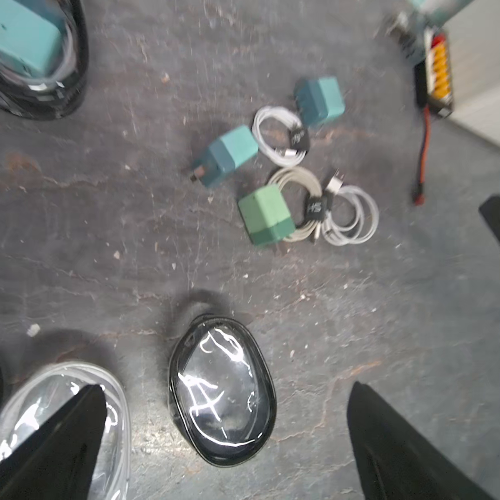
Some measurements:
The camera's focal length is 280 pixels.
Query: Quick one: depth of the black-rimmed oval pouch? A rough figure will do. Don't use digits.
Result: Two hundred forty-six millimetres
